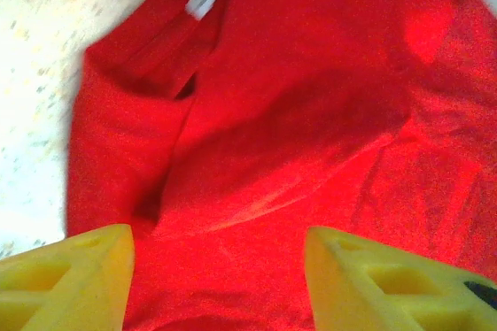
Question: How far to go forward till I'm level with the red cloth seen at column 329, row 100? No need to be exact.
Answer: I'd say 15 cm.

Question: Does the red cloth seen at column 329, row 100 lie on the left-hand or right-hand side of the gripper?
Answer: Right!

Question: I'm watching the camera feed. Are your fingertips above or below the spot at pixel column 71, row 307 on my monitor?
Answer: The fingertips appear above the spot at pixel column 71, row 307 in the picture.

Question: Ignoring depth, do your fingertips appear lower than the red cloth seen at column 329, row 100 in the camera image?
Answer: Yes.

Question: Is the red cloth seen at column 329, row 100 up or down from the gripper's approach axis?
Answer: Shift down.

